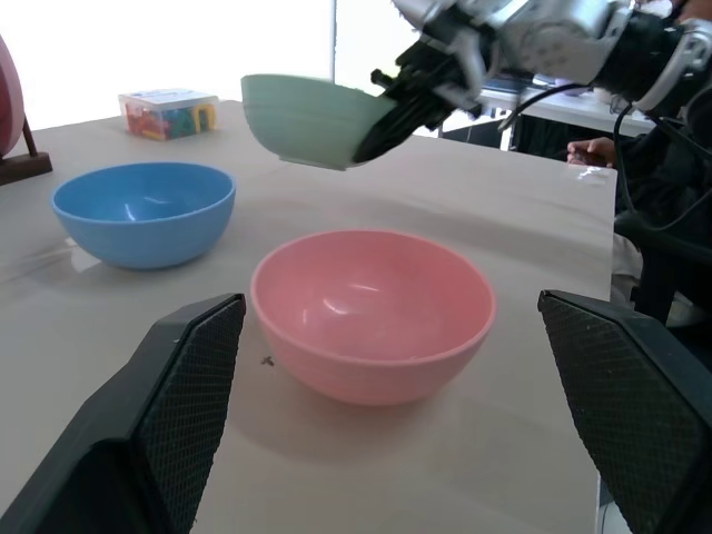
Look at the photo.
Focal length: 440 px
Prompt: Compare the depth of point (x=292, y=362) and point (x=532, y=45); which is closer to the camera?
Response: point (x=292, y=362)

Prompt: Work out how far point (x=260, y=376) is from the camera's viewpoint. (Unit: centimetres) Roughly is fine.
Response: 25

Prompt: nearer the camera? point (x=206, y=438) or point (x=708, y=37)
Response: point (x=206, y=438)

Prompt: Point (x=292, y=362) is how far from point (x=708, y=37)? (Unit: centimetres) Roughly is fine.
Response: 36

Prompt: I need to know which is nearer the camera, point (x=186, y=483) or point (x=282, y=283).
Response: point (x=186, y=483)

